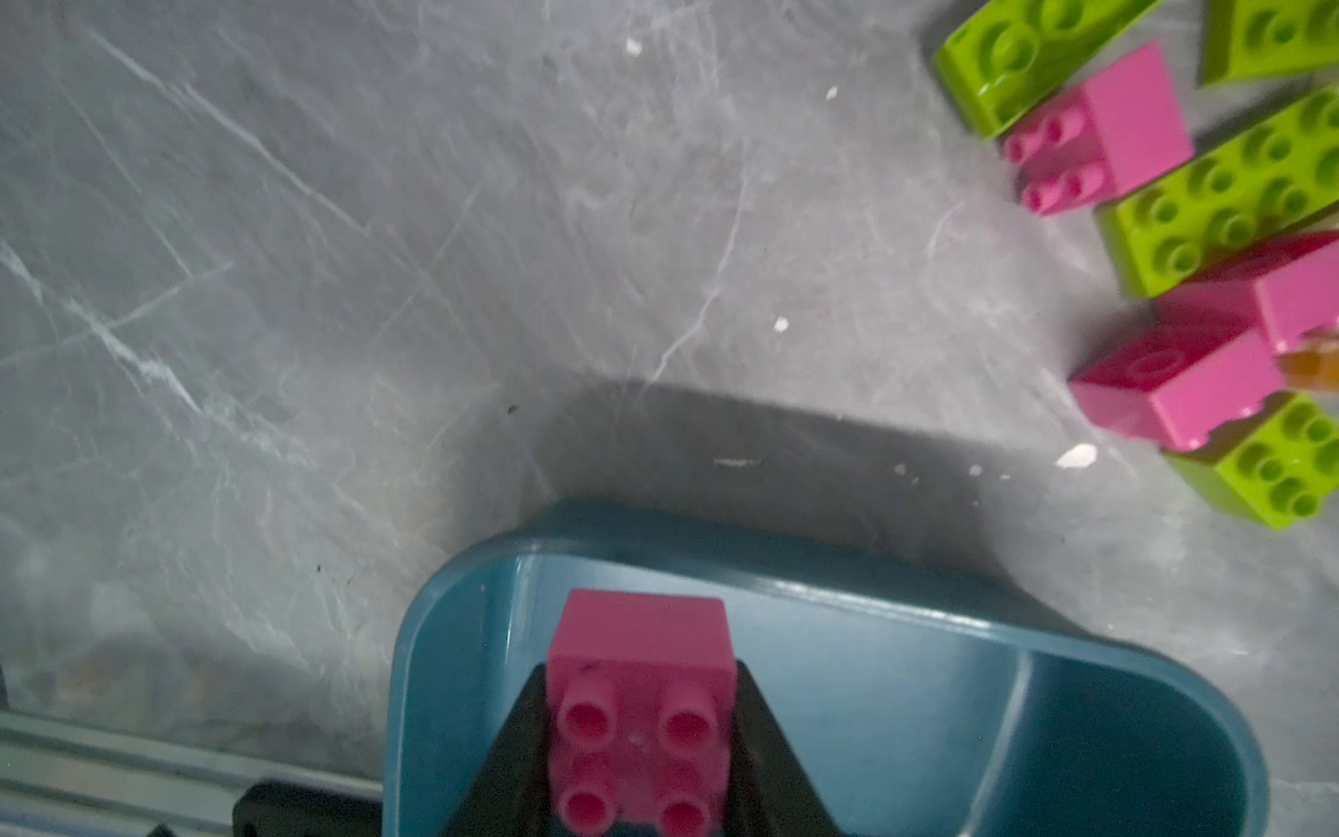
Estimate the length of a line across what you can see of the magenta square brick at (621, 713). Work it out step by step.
Real size ≈ 3.0 cm
Edges: (550, 713), (732, 713)
Apparent size = 732 - 550 = 182 px
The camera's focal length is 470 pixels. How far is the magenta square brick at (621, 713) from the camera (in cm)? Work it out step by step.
Depth = focal length × real size / apparent size = 470 × 3.0 / 182 = 7.7 cm
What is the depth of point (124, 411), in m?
0.207
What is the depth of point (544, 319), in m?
0.182
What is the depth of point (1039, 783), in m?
0.181
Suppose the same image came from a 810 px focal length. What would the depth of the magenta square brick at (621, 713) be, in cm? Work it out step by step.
Depth = focal length × real size / apparent size = 810 × 3.0 / 182 = 13.4 cm
